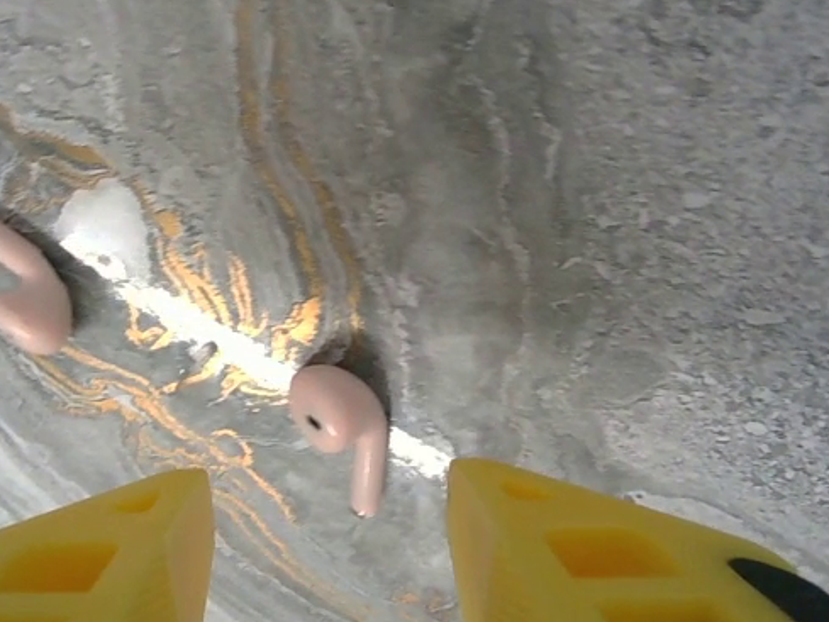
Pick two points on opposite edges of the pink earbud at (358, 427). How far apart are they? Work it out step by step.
True span ≈ 1.4 cm
Endpoints: (322, 452), (384, 410)
Apparent span = √((384 − 322)² + (452 − 410)²) = 75 px
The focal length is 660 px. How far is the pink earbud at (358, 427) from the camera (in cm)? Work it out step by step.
Distance = focal length × true span ÷ apparent span = 660 × 1.4 ÷ 75 = 12.3 cm
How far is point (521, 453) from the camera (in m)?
0.12
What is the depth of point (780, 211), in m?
0.10
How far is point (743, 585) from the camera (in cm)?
5.9
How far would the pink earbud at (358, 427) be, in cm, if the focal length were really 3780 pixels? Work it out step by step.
Distance = focal length × true span ÷ apparent span = 3780 × 1.4 ÷ 75 = 70.6 cm
